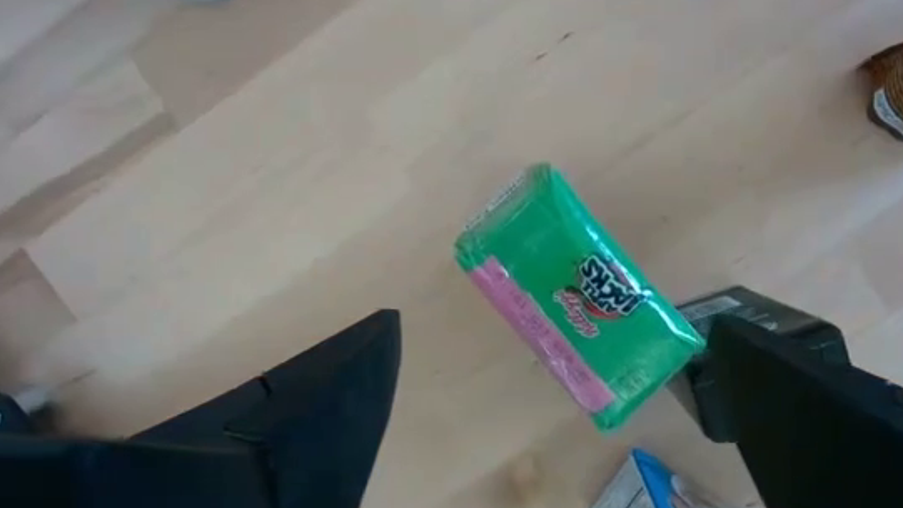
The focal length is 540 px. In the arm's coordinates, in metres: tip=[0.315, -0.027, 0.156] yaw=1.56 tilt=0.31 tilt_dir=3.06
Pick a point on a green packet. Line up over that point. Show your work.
Green packet: at (610, 336)
Spot straight below the gripper: (535, 305)
Offset right in the image ≈ 0.020 m
Offset up in the image ≈ -0.009 m
Image right, in the arm's axes = (cos(yaw), sin(yaw)) = (cos(1.56), sin(1.56)) = (0.011, 1.000)
Image up, in the arm's axes = (-sin(yaw), cos(yaw)) = (-1.000, 0.011)
Move = offset right × image right + offset up × image up = 0.020 × (0.011, 1.000) + (-0.009) × (-1.000, 0.011) = (0.009, 0.020) m
Goal = tip + move = (0.315, -0.027) + (0.009, 0.020) = (0.324, -0.007) m
Distance to move = √(0.009² + 0.020²) = 0.022 m
Lined up to begin with (within 0.02 m)? 0.022 ≥ 0.02, so no
